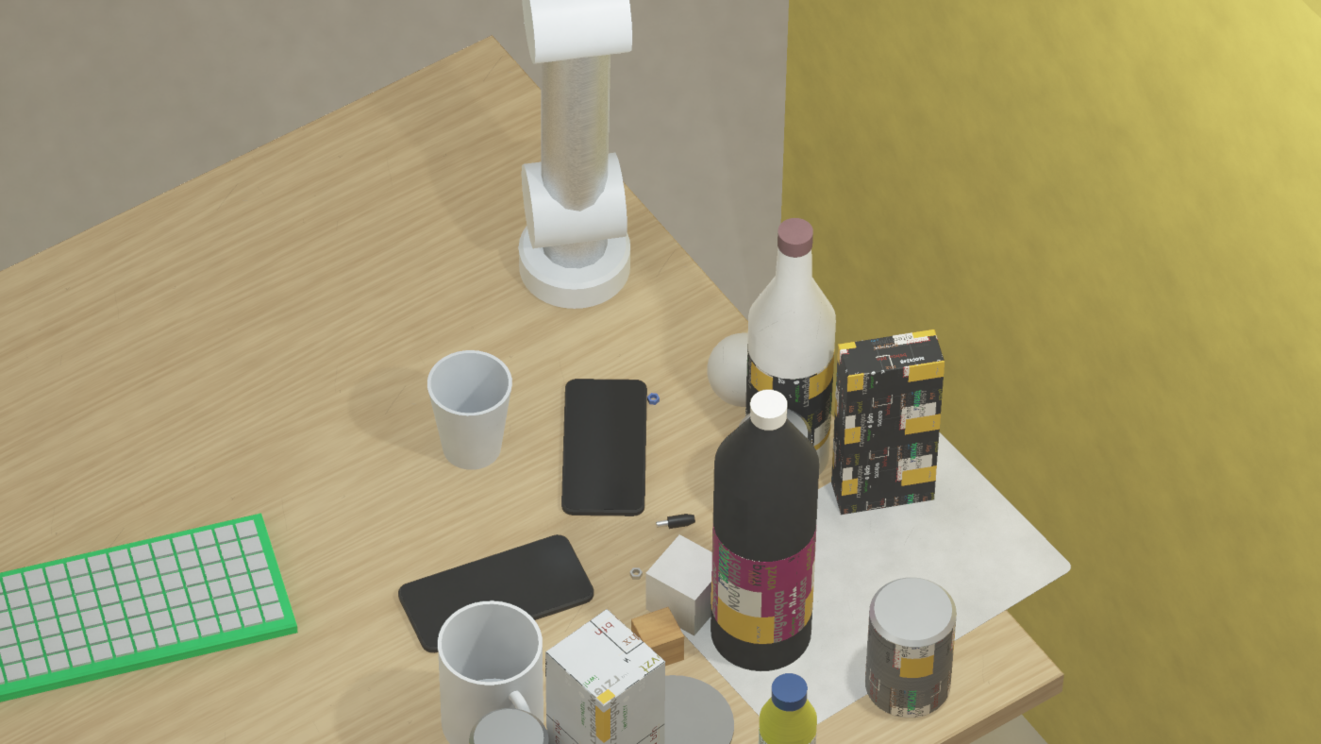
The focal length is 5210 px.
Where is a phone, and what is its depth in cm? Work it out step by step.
Position in the image: (501, 578)
Endpoints: (409, 621), (581, 565)
Span in the image = sqrt((581 - 409)**2 + (621 - 565)**2) = 181 px
True span ~ 16.1 cm
Depth = focal length * true span / span in the image = 5210 * 16.1 / 181 = 463.4 cm
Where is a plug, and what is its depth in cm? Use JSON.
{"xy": [677, 521], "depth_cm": 460.2}
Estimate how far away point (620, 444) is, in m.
4.660
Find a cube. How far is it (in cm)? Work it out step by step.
Position in the image: (681, 583)
Endpoints: (670, 609), (704, 548)
Span in the image = sqrt((704 - 670)**2 + (609 - 548)**2) = 70 px
True span ~ 6.1 cm
Depth = focal length * true span / span in the image = 5210 * 6.1 / 70 = 454.0 cm
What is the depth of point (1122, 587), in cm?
519.6
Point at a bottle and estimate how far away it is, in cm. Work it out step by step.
Position in the image: (788, 713)
Endpoints: (761, 708), (813, 708)
Span in the image = 813 - 761 = 52 px
True span ~ 4.3 cm
Depth = focal length * true span / span in the image = 5210 * 4.3 / 52 = 430.8 cm
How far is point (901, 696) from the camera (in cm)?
445.1
